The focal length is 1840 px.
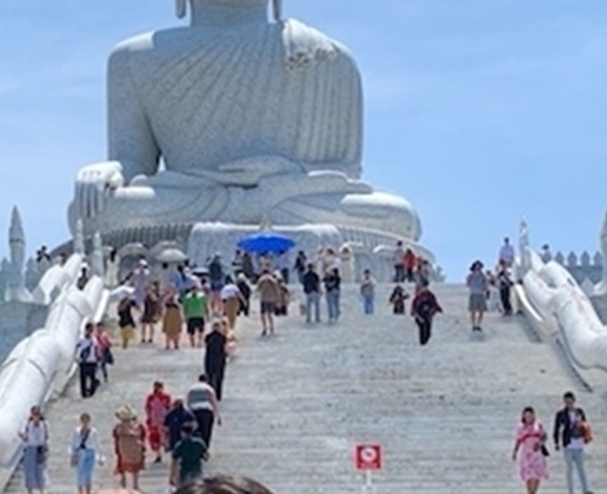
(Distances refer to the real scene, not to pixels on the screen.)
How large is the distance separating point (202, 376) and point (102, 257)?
10.7 m

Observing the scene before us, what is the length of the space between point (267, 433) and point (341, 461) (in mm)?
1440

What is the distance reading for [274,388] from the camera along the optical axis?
22112 millimetres

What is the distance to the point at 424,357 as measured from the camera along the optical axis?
77.3 ft

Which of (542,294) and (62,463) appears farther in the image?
(542,294)

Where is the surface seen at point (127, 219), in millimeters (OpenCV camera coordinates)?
(-3454, -541, 35975)

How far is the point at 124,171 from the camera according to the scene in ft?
127

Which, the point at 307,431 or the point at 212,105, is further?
the point at 212,105

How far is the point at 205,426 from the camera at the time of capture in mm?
17709

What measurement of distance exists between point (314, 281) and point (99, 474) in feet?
27.7

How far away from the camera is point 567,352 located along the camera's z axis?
23940mm

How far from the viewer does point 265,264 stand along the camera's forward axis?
29.9 m

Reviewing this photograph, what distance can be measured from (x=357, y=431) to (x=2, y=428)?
155 inches

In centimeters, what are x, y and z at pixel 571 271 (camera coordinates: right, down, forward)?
(476, 43, 3287)

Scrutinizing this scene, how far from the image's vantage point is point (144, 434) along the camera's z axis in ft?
58.2

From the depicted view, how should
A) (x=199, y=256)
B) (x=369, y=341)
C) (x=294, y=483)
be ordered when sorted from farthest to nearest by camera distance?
(x=199, y=256)
(x=369, y=341)
(x=294, y=483)

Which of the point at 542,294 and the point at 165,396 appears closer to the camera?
the point at 165,396

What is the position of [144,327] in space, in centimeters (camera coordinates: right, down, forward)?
(-218, 111, 2510)

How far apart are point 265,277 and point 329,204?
1149cm

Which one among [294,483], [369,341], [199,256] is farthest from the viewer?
[199,256]

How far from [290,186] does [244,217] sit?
4.30 ft

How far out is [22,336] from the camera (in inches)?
1025

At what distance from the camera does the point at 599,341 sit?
22.3 m
